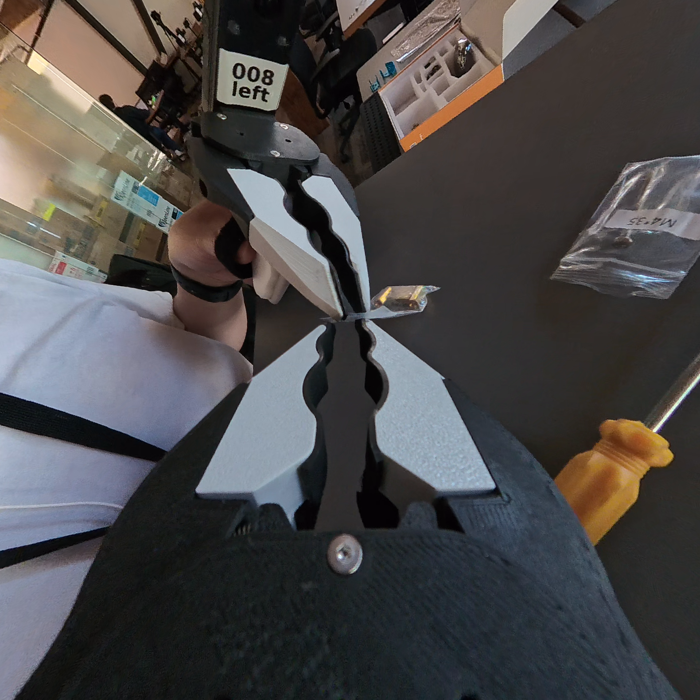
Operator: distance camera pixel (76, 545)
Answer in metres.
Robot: I'd say 0.163 m.
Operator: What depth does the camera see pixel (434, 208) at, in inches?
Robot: Maybe 7.4 in.
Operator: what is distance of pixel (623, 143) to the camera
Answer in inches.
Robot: It's 5.3 in away.
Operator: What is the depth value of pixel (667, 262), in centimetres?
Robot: It's about 10.7 cm away.
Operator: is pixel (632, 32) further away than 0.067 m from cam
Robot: Yep.
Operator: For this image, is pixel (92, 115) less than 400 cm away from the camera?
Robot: Yep.
